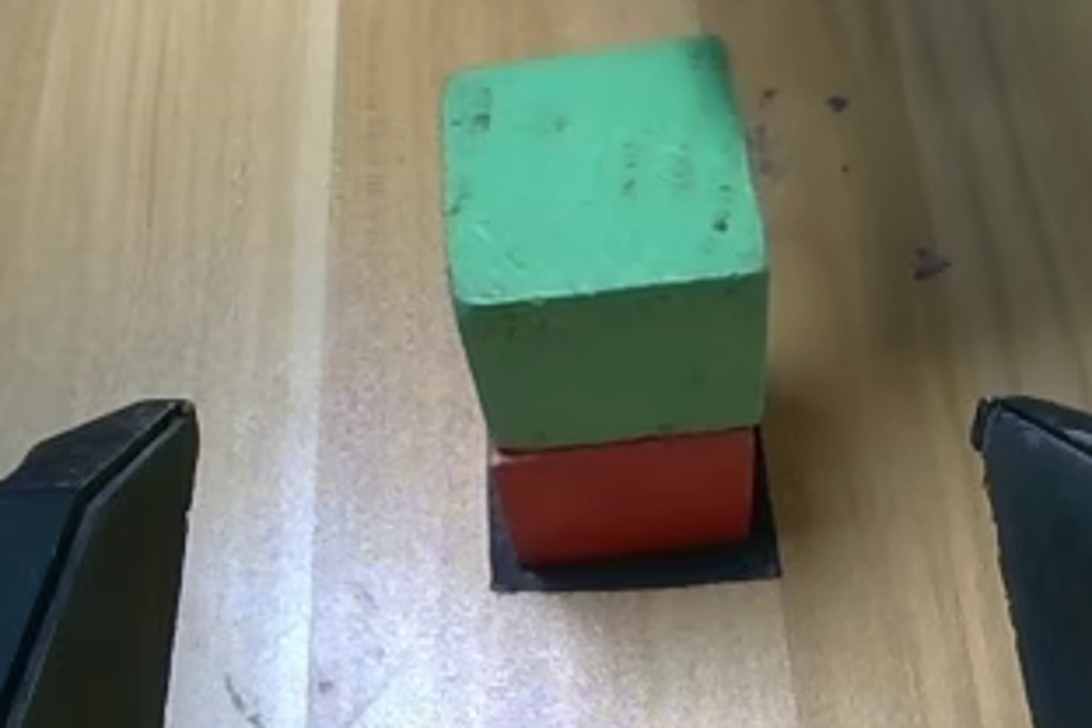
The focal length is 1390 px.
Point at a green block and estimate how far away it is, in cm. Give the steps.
Position in the image: (607, 236)
Endpoints: (579, 57), (632, 435)
Apparent size = sqrt((632 - 579)^2 + (435 - 57)^2) = 382 px
Real size ≈ 5.3 cm
Distance = focal length * real size / apparent size = 1390 * 5.3 / 382 = 19.3 cm
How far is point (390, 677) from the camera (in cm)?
22.5
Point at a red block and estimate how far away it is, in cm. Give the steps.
Position in the image: (659, 491)
Endpoints: (501, 509), (749, 488)
Apparent size = sqrt((749 - 501)^2 + (509 - 488)^2) = 249 px
Real size ≈ 3.9 cm
Distance = focal length * real size / apparent size = 1390 * 3.9 / 249 = 21.8 cm
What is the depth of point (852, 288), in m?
0.251
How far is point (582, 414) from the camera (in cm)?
19.6
